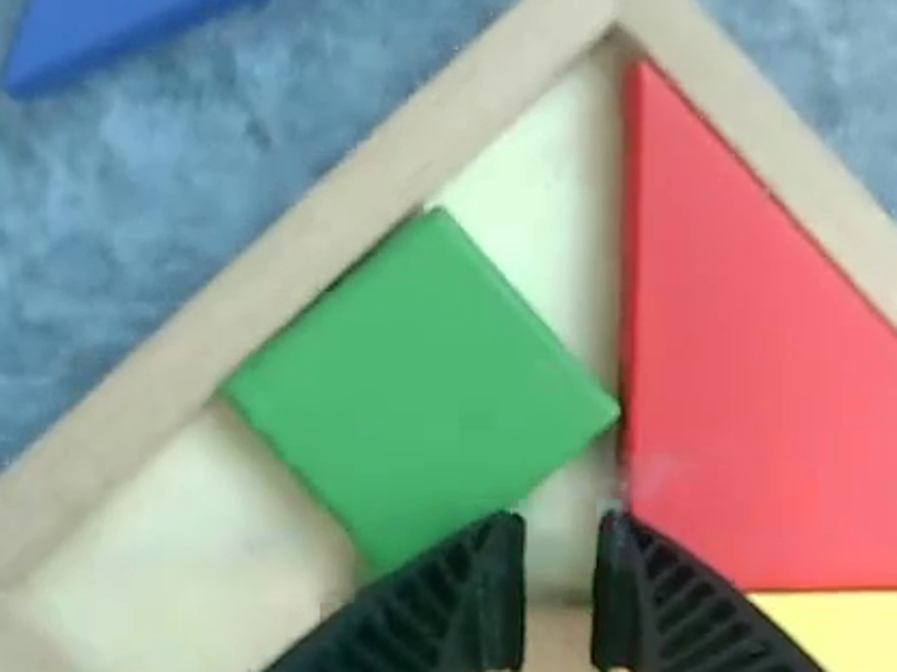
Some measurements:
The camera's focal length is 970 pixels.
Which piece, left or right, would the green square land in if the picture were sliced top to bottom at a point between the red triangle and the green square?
Left
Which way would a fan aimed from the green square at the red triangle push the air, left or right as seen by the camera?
Right
